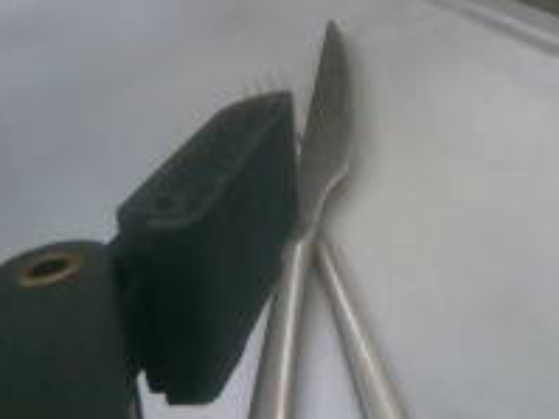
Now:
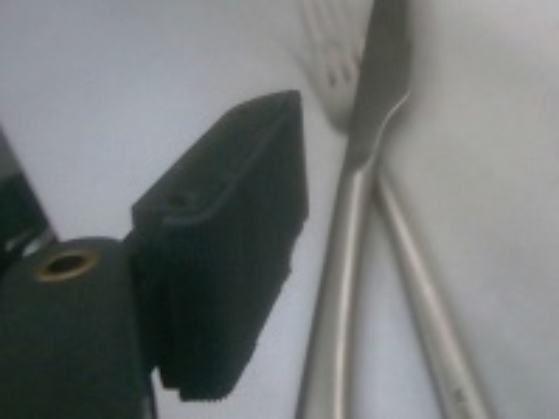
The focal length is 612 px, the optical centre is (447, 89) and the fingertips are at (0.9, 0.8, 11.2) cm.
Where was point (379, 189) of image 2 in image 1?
[319, 258]
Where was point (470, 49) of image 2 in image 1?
[406, 121]
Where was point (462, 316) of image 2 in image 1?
[397, 378]
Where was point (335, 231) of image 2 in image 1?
[277, 301]
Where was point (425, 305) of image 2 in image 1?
[363, 366]
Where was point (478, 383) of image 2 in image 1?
out of view
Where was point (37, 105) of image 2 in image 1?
out of view
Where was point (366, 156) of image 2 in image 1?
[308, 226]
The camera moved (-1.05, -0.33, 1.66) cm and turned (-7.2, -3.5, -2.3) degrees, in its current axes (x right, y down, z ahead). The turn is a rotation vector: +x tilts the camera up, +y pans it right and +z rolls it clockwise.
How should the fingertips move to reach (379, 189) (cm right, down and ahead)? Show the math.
In image 1: (319, 258)
Lens distortion: small
Without the rotation = (319, 258) rotated by (7.2, 3.5, 2.3) degrees = (355, 172)
Disparity in x = 355 - 379 = -24 px
Pixels from centre = 355 - 447 = -92 px
Depth = (focal length × move right - pixels from centre × move ahead) / disparity = (612 × (-1.05) - (-92) × 1.66) / (-24) = (-642.6 - (-152.72)) / (-24) = -489.88 / (-24) = 20.4 cm
Right of the camera = (x - centre x) × depth / focal length = (379 - 447) × 20.4 / 612 = -2.3 cm
Down from the camera = (y - centre y) × depth / focal length = (189 - 89) × 20.4 / 612 = 3.3 cm
Offset = (right, down, depth) - fingertips = (-2.3, 3.3, 20.4) - (0.9, 0.8, 11.2) = (-3.2, 2.5, 9.2) cm
Between the fingers? no
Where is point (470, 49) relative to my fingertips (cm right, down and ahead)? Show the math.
In image 1: (406, 121)
Lens distortion: small
Without the rotation = (406, 121) rotated by (7.2, 3.5, 2.3) degrees = (444, 43)
Disparity in x = 444 - 470 = -26 px
Pixels from centre = 444 - 447 = -3 px
Depth = (focal length × move right - pixels from centre × move ahead) / disparity = (612 × (-1.05) - (-3) × 1.66) / (-26) = (-642.6 - (-4.98)) / (-26) = -637.62 / (-26) = 24.5 cm
Right of the camera = (x - centre x) × depth / focal length = (470 - 447) × 24.5 / 612 = 0.9 cm
Down from the camera = (y - centre y) × depth / focal length = (49 - 89) × 24.5 / 612 = -1.6 cm
Offset = (right, down, depth) - fingertips = (0.9, -1.6, 24.5) - (0.9, 0.8, 11.2) = (0.0, -2.4, 13.3) cm
Between the fingers? no
